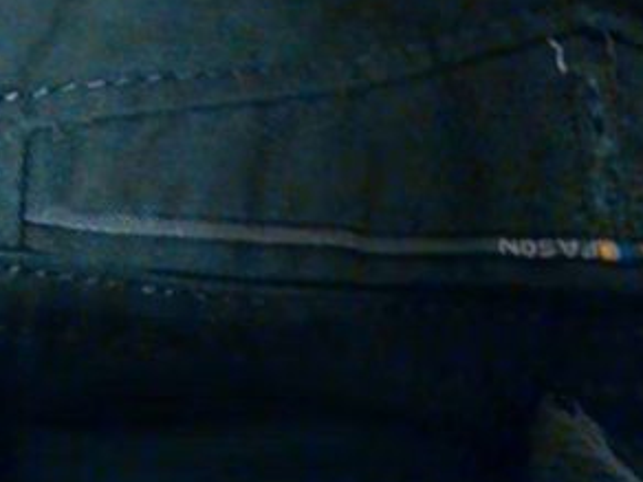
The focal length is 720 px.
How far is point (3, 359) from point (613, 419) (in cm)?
9.1

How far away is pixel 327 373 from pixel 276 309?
12 millimetres

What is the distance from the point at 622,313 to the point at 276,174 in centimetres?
5.6

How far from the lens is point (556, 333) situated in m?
0.11

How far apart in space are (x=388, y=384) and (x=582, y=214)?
0.04 metres

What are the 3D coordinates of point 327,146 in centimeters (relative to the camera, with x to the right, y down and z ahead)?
(0.1, -1.5, 11.6)

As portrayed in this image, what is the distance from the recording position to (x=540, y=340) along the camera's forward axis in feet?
0.36

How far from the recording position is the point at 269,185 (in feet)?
0.37

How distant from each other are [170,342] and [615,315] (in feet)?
0.22

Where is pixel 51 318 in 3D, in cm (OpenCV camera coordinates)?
(-4.1, 1.2, 10.6)

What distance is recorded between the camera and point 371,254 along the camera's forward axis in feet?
0.36

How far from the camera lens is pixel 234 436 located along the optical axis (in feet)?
0.35

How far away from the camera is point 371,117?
11.8 centimetres

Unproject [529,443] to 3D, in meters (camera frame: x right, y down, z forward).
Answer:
(0.029, 0.028, 0.106)

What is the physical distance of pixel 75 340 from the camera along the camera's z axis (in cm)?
10.7

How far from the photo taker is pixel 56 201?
109 mm

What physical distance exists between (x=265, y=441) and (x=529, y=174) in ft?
0.19

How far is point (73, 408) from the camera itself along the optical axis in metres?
0.11
